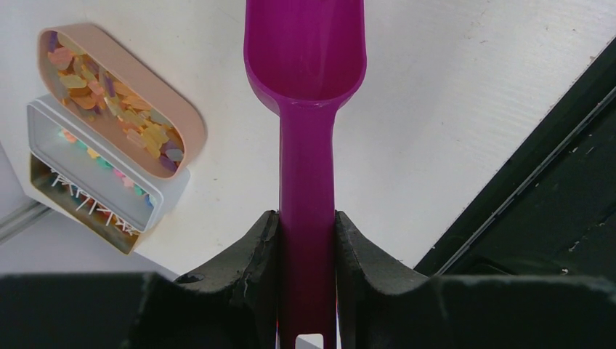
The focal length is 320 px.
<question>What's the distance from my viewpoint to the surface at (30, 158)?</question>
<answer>About 45.8 cm.</answer>
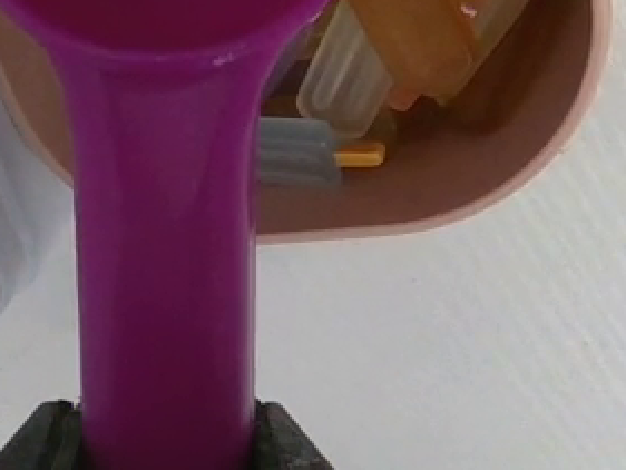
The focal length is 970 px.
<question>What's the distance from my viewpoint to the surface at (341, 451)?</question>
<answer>About 28.0 cm.</answer>
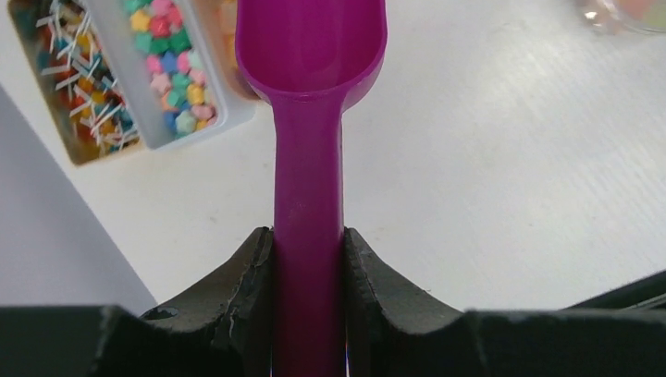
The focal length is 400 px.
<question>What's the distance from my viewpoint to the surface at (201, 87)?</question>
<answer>About 40.4 cm.</answer>
